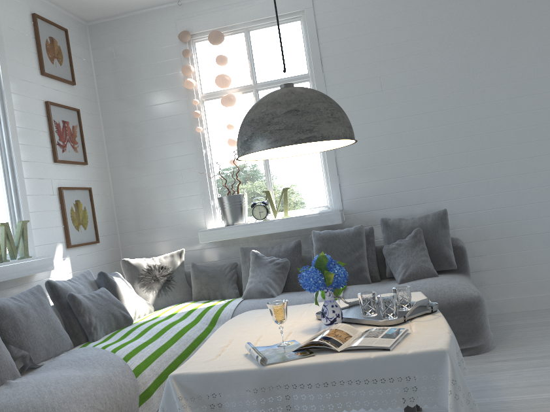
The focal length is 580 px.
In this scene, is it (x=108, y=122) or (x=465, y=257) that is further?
(x=108, y=122)

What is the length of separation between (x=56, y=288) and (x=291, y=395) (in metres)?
2.81

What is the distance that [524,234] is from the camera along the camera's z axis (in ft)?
18.4

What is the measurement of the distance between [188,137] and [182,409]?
4.36m

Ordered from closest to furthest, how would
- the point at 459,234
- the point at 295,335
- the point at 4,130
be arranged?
the point at 295,335 < the point at 4,130 < the point at 459,234

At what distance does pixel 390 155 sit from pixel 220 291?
7.16ft

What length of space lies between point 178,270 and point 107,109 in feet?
6.64

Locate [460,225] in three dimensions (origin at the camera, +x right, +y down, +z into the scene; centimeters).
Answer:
(184, 19, 573)

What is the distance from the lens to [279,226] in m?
5.81

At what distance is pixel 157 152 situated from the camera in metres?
6.36

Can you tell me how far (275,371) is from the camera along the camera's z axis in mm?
2222

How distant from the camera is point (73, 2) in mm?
5877

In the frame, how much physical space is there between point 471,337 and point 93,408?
9.21 ft

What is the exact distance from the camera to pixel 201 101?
6.29 metres

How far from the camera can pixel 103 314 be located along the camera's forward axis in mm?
4530

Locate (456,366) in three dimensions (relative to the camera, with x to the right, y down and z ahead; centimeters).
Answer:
(66, 58, 209)

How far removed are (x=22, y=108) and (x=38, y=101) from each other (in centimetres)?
28

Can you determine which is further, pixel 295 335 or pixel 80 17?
pixel 80 17

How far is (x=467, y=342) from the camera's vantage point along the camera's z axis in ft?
14.4

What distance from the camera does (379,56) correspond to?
5851 mm

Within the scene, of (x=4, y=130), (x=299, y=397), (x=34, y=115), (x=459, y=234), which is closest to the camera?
(x=299, y=397)

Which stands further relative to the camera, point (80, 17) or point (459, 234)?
point (80, 17)

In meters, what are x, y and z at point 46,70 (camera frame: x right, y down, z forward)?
(-2.16, -1.28, 5.54)
